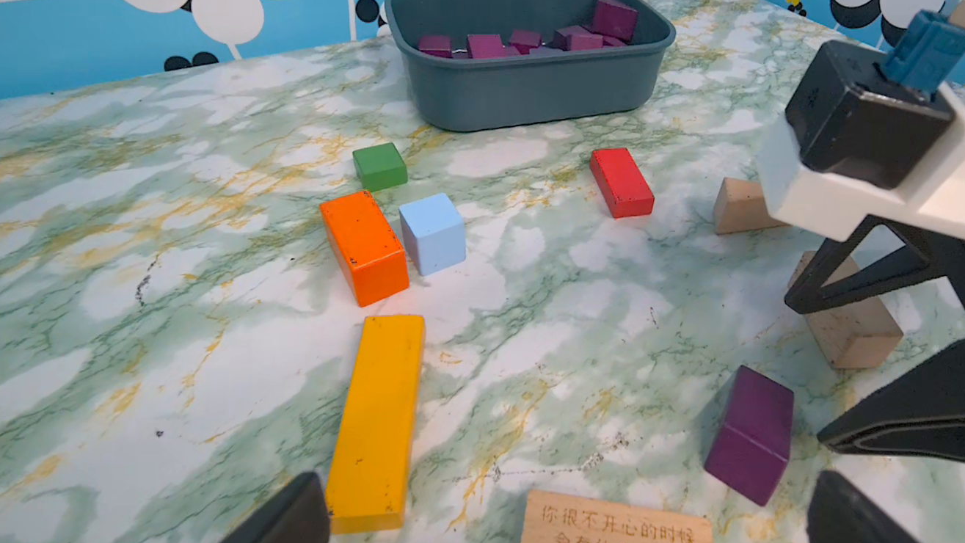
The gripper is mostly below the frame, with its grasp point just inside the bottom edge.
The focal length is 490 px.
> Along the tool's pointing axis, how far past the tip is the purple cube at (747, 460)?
87 mm
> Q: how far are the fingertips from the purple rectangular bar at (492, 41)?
391 mm
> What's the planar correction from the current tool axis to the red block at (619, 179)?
right 46 mm; down 52 mm
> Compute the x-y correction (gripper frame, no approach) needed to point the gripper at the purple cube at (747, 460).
right 84 mm; down 100 mm
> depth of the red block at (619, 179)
363 mm
